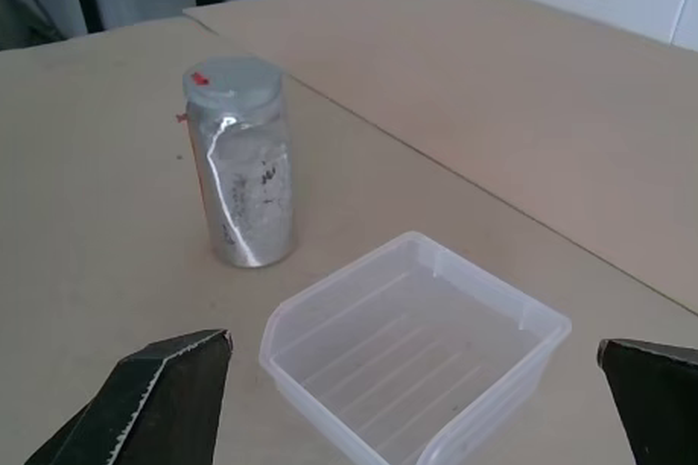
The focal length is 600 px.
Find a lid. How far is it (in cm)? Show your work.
Location: (219, 84)
Opposite edges: (183, 85), (280, 85)
Apparent size = 280 - 183 = 97 px
True size ≈ 5.0 cm
Distance from the camera = focal length * true size / apparent size = 600 * 5.0 / 97 = 30.9 cm
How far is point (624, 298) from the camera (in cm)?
36.4
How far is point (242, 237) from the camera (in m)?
0.35
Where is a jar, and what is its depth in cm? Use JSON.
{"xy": [236, 111], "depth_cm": 30.5}
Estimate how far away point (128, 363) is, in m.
0.07
